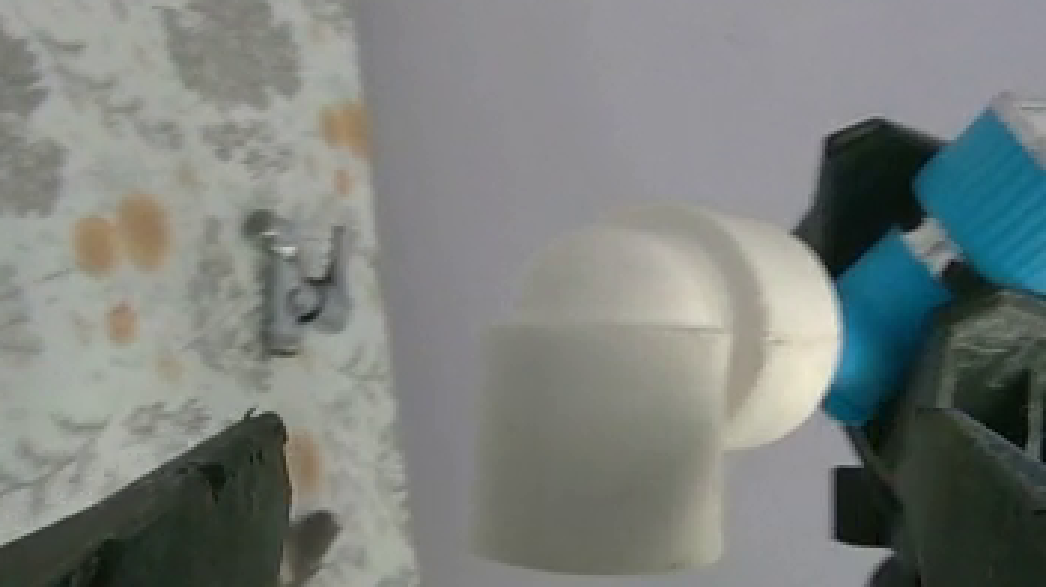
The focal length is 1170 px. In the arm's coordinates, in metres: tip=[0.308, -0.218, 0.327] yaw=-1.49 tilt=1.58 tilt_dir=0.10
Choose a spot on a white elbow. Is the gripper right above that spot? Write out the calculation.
White elbow: at (639, 379)
Going straight down, the gripper lands at: (595, 446)
Gap right in the image: about -0.009 m (as if seen from straight overhead; perspective puts the point's pixel right of the landing spot)
Gap up in the image: about 0.002 m
Image right, in the arm's axes = (cos(yaw), sin(yaw)) = (cos(-1.49), sin(-1.49)) = (0.081, -0.997)
Image up, in the arm's axes = (-sin(yaw), cos(yaw)) = (0.997, 0.081)
Move = gap right * image right + gap up * image up = -0.009 * (0.081, -0.997) + 0.002 * (0.997, 0.081) = (0.001, 0.009) m
New position = tip + move = (0.308, -0.218) + (0.001, 0.009) = (0.309, -0.209) m
Length of the move = sqrt(0.001^2 + 0.009^2) = 0.009 m
Lined up (within 0.02 m)? 0.009 < 0.02, so yes
